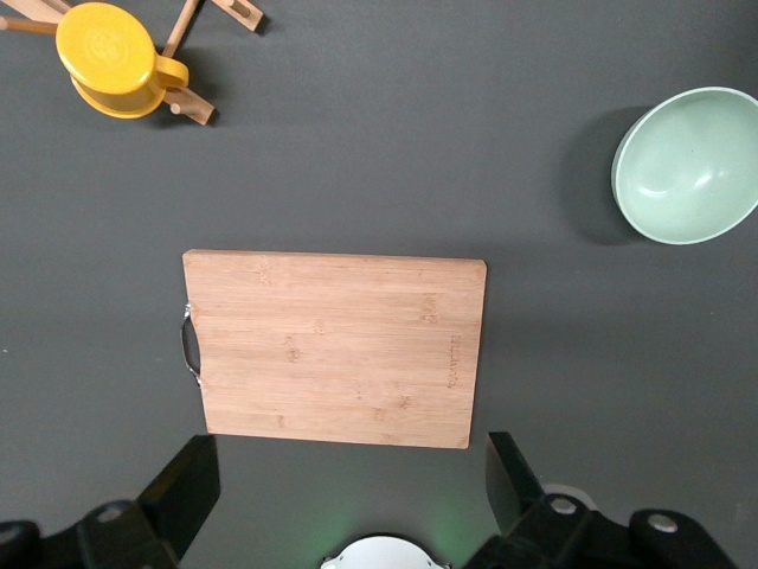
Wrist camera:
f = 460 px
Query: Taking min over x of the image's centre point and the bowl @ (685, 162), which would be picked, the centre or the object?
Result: The centre
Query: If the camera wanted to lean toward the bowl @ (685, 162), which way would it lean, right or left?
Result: Right
